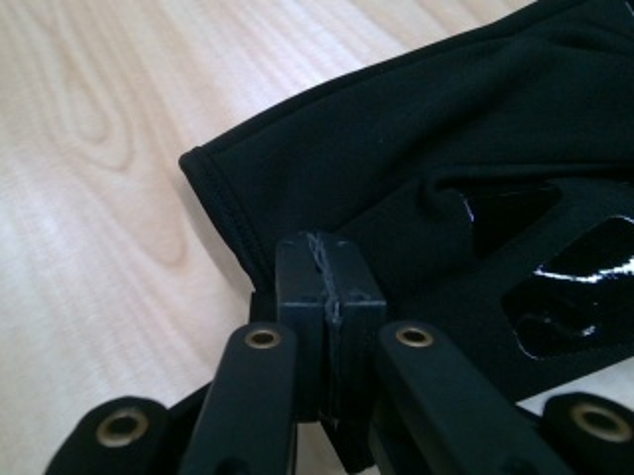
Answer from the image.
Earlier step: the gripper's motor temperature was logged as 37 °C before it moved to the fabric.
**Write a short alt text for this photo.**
A robot gripper is over a piece of black fabric with shiny black patches on a light wood-grain surface.

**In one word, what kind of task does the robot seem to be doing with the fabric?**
Handling

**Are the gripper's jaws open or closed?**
Closed, or nearly so

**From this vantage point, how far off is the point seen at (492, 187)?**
112mm

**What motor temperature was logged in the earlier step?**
The motor temperature was logged as 37 °C.

